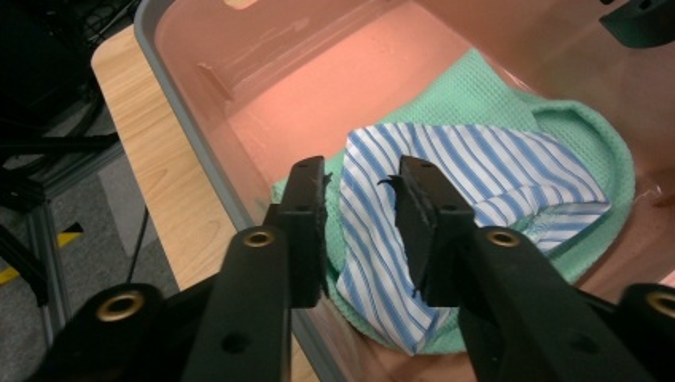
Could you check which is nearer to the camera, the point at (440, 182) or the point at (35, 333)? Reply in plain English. The point at (440, 182) is the nearer one.
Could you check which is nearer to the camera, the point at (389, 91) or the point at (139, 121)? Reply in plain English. The point at (389, 91) is the nearer one.
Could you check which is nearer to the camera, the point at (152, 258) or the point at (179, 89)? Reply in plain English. The point at (179, 89) is the nearer one.
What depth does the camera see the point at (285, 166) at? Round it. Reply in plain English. I'd estimate 23 centimeters.
